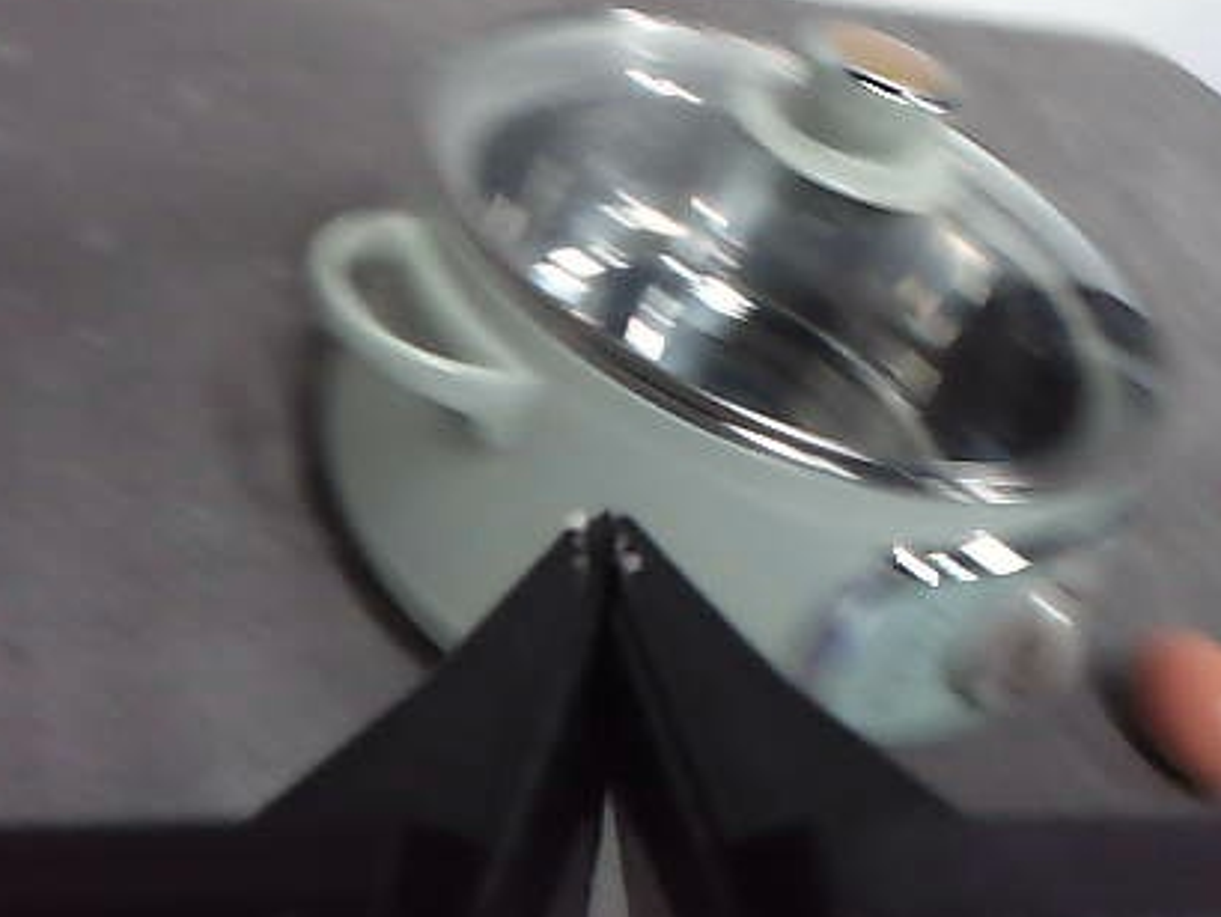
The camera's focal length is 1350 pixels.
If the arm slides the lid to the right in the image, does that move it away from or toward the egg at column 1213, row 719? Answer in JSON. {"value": "toward"}
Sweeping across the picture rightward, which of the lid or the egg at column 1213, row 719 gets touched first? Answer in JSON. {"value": "the lid"}
